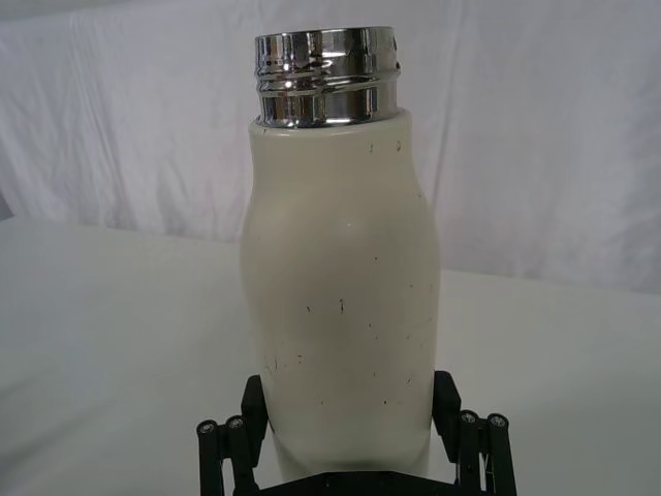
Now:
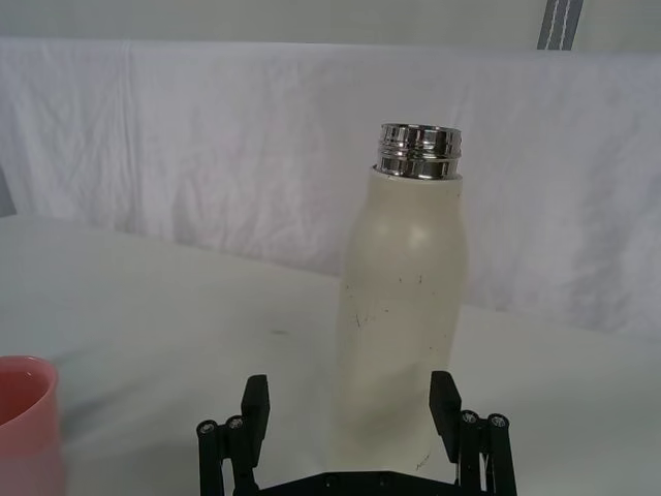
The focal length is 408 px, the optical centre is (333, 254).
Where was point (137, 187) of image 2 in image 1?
[119, 177]
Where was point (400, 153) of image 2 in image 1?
[288, 84]
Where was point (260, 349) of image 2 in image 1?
[235, 357]
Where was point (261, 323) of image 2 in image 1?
[242, 323]
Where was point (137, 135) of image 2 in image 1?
[107, 120]
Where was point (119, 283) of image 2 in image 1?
[93, 288]
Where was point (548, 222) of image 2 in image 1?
[587, 163]
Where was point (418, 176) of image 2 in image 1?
[327, 121]
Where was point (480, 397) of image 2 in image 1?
[505, 402]
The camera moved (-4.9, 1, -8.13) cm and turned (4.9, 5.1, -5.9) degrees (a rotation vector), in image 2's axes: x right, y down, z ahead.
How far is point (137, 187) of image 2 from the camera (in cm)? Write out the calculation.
Match in image 1: (119, 177)
Lens distortion: small
Corrected for the turn = (119, 177) rotated by (-4.9, -5.1, 5.9) degrees = (82, 185)
Parallax in x = 82 - 137 = -55 px
Pixels from centre = 82 - 333 = -251 px
Depth = (focal length * move right - pixels from centre * move ahead) / parallax = (408 * (-4.9) - (-251) * (-8.13)) / (-55) = (-1999.2 - 2040.63) / (-55) = -4039.83 / (-55) = 73.5 cm
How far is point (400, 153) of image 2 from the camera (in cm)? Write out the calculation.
Match in image 1: (288, 84)
Lens distortion: small
Corrected for the turn = (288, 84) rotated by (-4.9, -5.1, 5.9) degrees = (269, 116)
Parallax in x = 269 - 400 = -131 px
Pixels from centre = 269 - 333 = -64 px
Depth = (focal length * move right - pixels from centre * move ahead) / parallax = (408 * (-4.9) - (-64) * (-8.13)) / (-131) = (-1999.2 - 520.32) / (-131) = -2519.52 / (-131) = 19.2 cm
